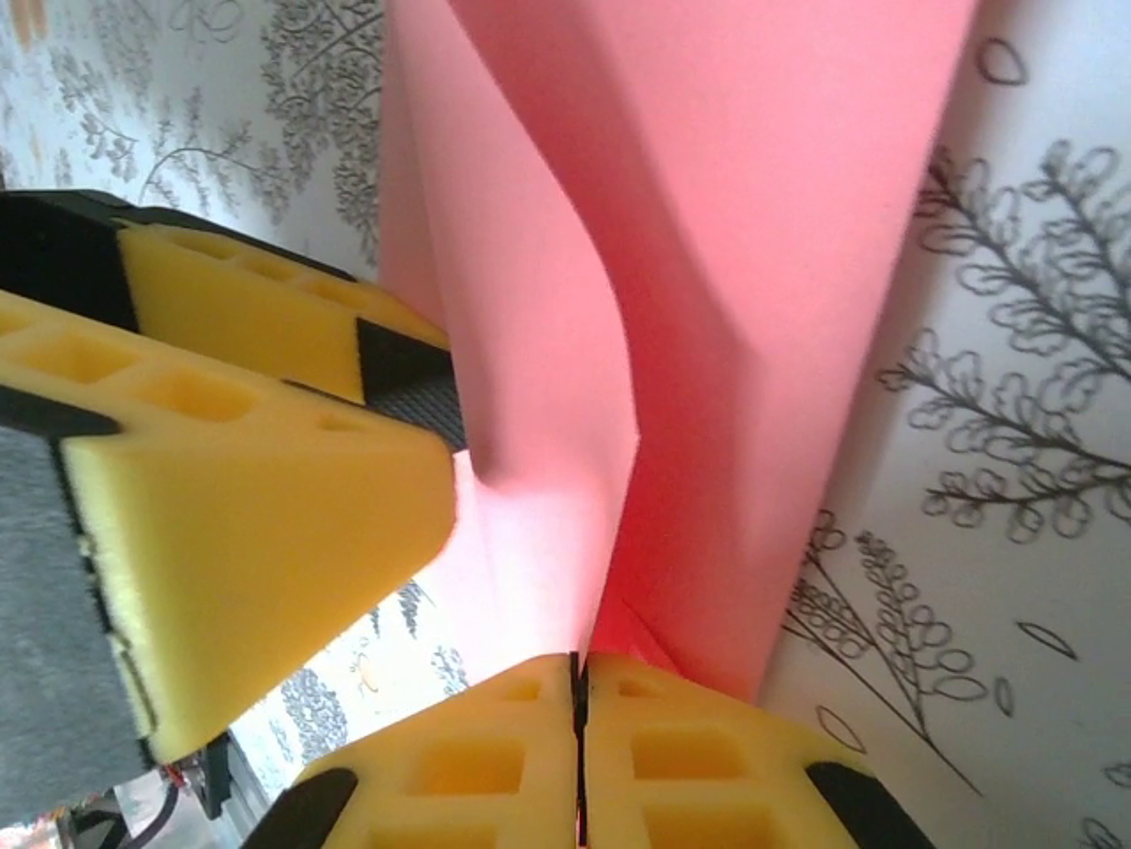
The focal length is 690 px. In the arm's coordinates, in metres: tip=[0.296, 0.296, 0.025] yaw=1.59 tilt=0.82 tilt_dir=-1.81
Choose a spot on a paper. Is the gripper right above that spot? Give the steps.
Paper: pixel (700, 142)
Spot straight below the gripper: (617, 664)
Offset right in the image ≈ 0.010 m
Offset up in the image ≈ 0.068 m
Image right, in the arm's axes = (cos(yaw), sin(yaw)) = (cos(1.59), sin(1.59)) = (-0.019, 1.000)
Image up, in the arm's axes = (-sin(yaw), cos(yaw)) = (-1.000, -0.019)
Move = offset right × image right + offset up × image up = 0.010 × (-0.019, 1.000) + 0.068 × (-1.000, -0.019) = (-0.068, 0.009) m
Target = tip + move = (0.296, 0.296) + (-0.068, 0.009) = (0.228, 0.305) m
Distance to move = √((-0.068)² + 0.009²) = 0.069 m
Lined up (within 0.02 m)? 0.069 ≥ 0.02, so no
